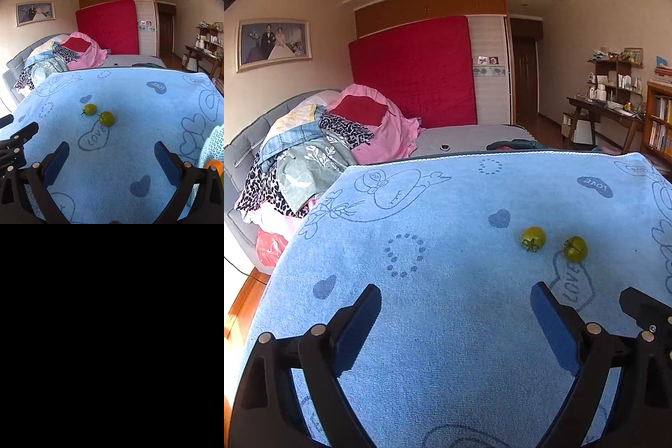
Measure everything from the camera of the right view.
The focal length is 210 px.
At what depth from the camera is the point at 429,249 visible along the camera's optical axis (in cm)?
24.9

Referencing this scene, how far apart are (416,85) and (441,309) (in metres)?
3.130

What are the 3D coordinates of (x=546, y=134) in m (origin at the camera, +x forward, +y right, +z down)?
(2.989, 1.600, -1.463)

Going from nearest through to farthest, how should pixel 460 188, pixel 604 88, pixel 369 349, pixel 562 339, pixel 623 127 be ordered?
1. pixel 562 339
2. pixel 369 349
3. pixel 460 188
4. pixel 604 88
5. pixel 623 127

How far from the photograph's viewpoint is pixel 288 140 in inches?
30.51

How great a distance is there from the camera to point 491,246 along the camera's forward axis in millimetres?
245

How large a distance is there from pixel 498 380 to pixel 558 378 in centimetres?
5.2

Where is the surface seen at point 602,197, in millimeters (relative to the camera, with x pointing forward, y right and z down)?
(292, 265, -47)

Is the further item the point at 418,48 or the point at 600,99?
the point at 418,48

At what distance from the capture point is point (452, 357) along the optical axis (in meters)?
0.153

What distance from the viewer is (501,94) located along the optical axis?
9.209 ft

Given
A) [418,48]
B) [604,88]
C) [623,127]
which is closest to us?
[604,88]

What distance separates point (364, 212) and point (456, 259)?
17.2cm

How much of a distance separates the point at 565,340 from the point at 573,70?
397.4 centimetres

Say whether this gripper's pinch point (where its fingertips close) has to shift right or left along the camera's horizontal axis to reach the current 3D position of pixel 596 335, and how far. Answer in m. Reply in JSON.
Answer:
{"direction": "right", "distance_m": 0.054}

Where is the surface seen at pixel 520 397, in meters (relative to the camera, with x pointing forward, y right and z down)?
(0.119, 0.056, 0.137)

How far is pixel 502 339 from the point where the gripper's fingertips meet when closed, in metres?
0.082

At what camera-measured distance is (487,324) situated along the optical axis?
0.571ft

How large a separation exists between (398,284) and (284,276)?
176mm

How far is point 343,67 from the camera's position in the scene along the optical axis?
2172 millimetres

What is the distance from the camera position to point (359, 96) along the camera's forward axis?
1539mm

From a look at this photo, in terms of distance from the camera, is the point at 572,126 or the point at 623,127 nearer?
the point at 623,127

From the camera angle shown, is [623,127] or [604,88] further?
[623,127]

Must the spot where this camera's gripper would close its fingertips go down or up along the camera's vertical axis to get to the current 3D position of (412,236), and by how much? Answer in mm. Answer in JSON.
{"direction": "up", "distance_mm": 22}

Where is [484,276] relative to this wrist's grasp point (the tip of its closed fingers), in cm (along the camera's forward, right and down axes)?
(8.5, 3.3, 1.8)

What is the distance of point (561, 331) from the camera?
0.072 m

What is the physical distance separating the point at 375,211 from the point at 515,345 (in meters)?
0.265
